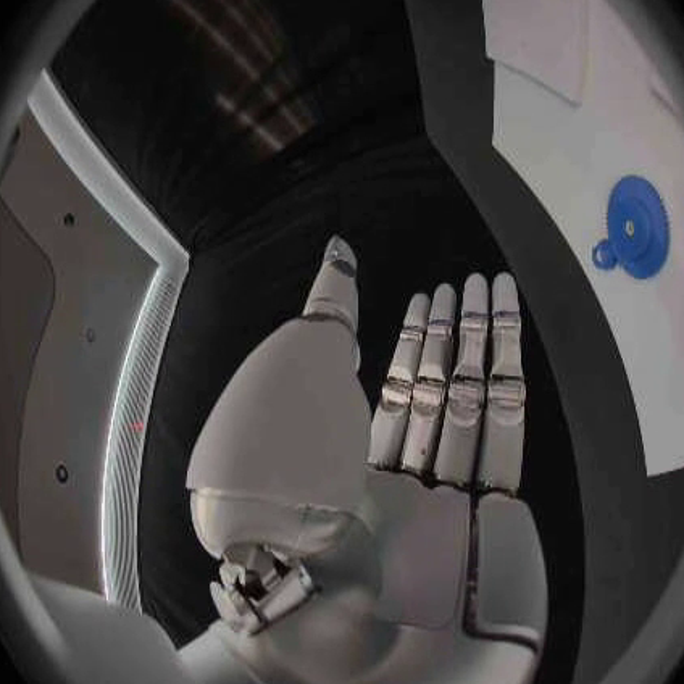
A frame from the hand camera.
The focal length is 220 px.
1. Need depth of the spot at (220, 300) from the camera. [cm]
The camera is 107.7 cm from the spot at (220, 300).
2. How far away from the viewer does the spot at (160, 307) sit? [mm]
Looks like 1210 mm.
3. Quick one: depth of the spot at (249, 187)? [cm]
I'd say 112.1 cm.
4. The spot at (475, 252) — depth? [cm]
About 64.4 cm.
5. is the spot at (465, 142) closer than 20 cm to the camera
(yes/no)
No.
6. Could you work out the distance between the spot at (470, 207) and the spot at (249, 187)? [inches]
approx 45.8 in
